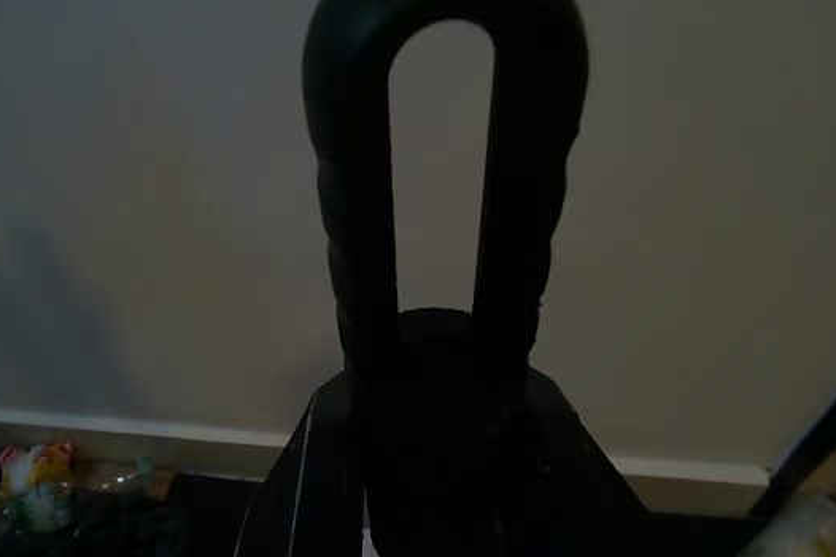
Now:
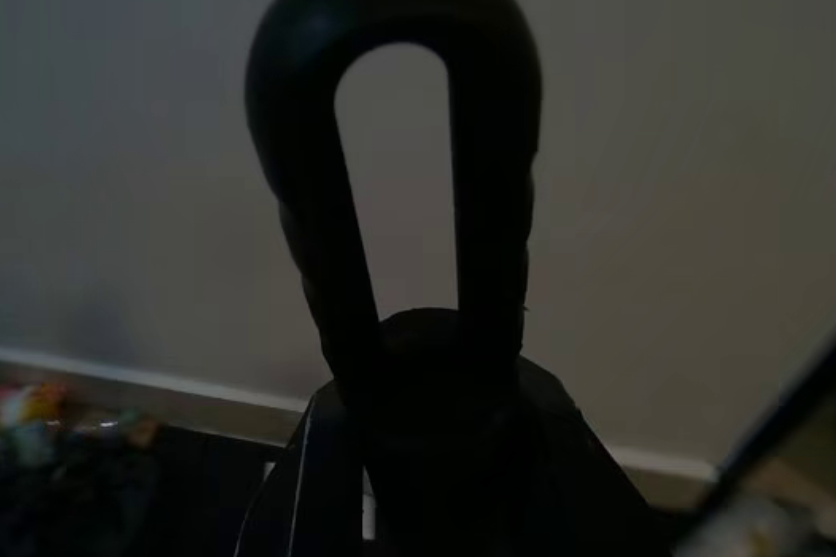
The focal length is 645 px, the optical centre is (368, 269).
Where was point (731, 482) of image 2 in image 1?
[791, 487]
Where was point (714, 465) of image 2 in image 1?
[765, 468]
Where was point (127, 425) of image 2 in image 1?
[144, 478]
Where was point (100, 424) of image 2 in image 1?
[116, 479]
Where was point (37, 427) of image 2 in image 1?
[49, 489]
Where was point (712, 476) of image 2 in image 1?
[763, 480]
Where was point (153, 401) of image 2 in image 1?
[167, 451]
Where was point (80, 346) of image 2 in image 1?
[86, 401]
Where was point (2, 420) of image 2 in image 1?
[12, 486]
